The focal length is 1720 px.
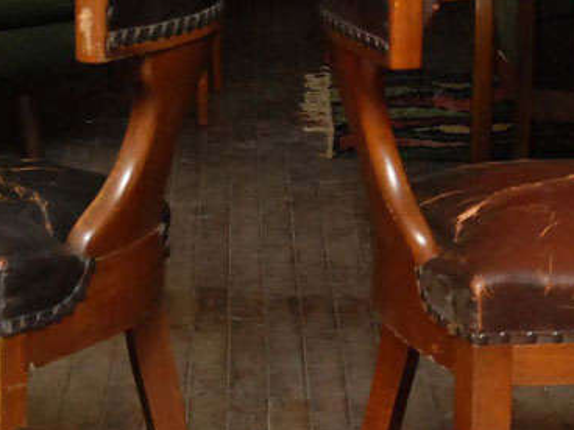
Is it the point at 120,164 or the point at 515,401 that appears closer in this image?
the point at 120,164

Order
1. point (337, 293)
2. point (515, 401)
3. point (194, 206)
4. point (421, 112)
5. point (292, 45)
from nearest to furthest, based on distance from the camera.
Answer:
point (515, 401) < point (337, 293) < point (194, 206) < point (421, 112) < point (292, 45)

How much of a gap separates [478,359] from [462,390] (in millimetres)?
45

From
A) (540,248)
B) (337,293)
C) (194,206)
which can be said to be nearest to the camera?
(540,248)

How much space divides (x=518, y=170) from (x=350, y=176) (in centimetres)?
210

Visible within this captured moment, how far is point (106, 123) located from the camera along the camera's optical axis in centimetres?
472

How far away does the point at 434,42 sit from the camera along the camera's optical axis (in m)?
5.88

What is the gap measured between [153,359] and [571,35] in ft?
6.55

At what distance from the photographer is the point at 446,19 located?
6.37m

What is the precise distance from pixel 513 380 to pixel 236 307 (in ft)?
5.03

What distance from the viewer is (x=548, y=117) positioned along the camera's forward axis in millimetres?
3762

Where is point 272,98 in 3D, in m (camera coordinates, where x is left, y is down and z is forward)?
(0.04, -0.34, 5.04)

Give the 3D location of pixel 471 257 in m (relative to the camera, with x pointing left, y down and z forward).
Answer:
(-0.19, 0.04, 1.75)

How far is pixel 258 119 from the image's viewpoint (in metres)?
4.79

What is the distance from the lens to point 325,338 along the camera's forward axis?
10.1 ft

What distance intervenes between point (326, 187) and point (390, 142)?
218 centimetres

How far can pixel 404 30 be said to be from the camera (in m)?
1.75

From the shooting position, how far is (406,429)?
268 cm

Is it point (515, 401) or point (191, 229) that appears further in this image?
point (191, 229)

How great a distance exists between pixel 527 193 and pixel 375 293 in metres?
0.22

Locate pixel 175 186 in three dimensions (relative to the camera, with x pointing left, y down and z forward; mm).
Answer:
(264, -68, 4083)

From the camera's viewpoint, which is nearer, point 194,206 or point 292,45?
point 194,206

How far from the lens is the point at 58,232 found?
1837mm
